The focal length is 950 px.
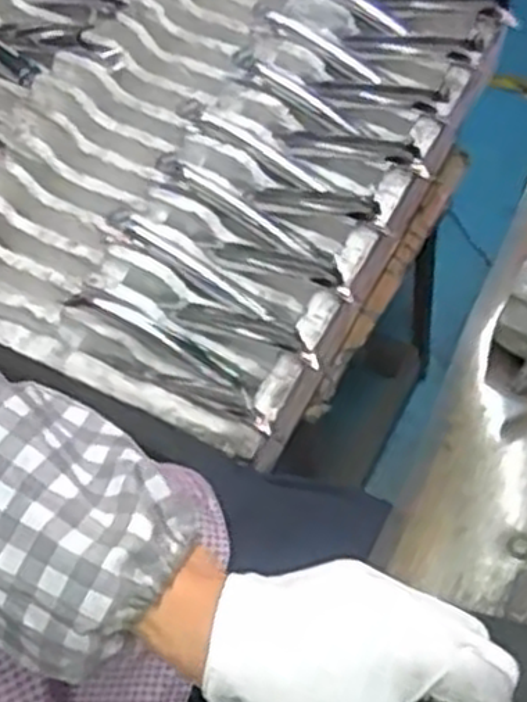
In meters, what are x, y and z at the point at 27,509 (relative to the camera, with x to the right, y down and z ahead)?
(-0.091, 0.061, 0.362)

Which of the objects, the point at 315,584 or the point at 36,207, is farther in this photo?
the point at 36,207

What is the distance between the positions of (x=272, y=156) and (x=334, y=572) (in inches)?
21.79

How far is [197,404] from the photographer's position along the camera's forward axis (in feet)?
2.441

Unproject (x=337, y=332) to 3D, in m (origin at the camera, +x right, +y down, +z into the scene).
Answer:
(0.065, -0.016, 0.835)

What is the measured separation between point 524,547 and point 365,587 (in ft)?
0.300

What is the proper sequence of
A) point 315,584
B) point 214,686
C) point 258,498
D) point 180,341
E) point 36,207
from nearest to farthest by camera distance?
point 214,686
point 315,584
point 258,498
point 180,341
point 36,207

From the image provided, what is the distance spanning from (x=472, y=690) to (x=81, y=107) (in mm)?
730

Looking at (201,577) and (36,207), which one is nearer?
(201,577)

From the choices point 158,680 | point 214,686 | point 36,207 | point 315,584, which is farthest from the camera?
point 36,207

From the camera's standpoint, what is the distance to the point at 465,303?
148.6 cm

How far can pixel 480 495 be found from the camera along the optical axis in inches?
17.99

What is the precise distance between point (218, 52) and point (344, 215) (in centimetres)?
26.0

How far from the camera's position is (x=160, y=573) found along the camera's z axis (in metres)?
0.368

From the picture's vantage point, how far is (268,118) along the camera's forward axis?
0.903 metres

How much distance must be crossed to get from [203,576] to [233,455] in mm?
336

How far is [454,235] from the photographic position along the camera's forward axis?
1.546m

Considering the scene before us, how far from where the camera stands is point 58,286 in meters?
0.846

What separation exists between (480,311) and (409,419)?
92.0 centimetres

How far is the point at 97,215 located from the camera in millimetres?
871

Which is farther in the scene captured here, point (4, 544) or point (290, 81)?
point (290, 81)

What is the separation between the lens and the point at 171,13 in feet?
3.275

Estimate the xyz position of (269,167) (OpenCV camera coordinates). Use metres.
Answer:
(0.005, -0.167, 0.872)
